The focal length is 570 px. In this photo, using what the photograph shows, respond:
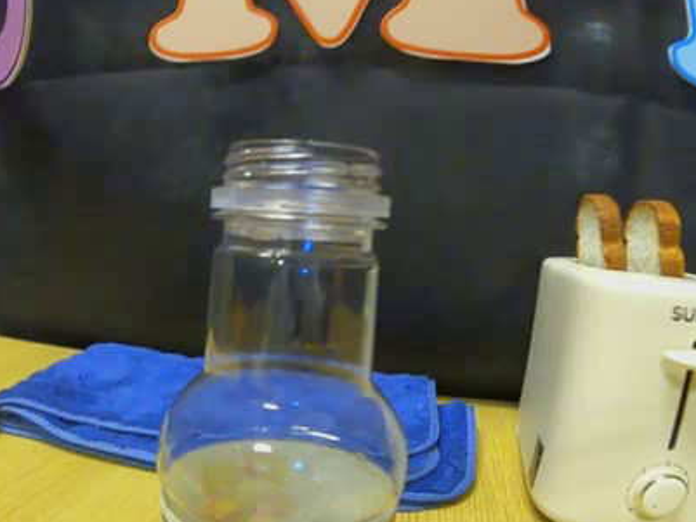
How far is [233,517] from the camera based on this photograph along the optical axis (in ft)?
0.332

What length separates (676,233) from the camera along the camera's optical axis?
31.5 centimetres

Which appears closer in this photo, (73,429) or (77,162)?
(73,429)

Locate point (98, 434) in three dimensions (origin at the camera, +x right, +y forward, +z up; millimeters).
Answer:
(-175, 341, -136)

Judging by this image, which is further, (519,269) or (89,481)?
(519,269)

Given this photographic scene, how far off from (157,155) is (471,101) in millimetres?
307

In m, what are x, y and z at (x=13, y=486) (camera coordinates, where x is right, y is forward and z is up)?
(-0.206, 0.268, -0.154)

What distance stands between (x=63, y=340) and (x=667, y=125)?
0.690m

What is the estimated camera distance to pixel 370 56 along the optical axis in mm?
471

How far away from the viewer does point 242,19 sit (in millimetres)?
487

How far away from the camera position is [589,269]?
288 mm

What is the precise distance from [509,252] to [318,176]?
0.387 meters

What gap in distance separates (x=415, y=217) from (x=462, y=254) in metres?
0.055

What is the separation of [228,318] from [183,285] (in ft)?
1.474

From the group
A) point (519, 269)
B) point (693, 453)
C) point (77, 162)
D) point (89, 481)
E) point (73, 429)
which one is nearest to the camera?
point (693, 453)

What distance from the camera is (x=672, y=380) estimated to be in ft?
0.778

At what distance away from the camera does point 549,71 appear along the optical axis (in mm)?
443

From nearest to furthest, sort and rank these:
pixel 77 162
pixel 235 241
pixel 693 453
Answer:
pixel 235 241, pixel 693 453, pixel 77 162

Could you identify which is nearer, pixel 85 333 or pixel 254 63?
pixel 254 63

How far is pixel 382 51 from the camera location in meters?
0.469

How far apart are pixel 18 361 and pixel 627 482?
590 millimetres

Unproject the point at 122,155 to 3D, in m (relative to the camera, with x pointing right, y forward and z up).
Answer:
(-0.230, 0.532, 0.130)

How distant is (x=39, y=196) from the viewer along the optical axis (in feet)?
1.827
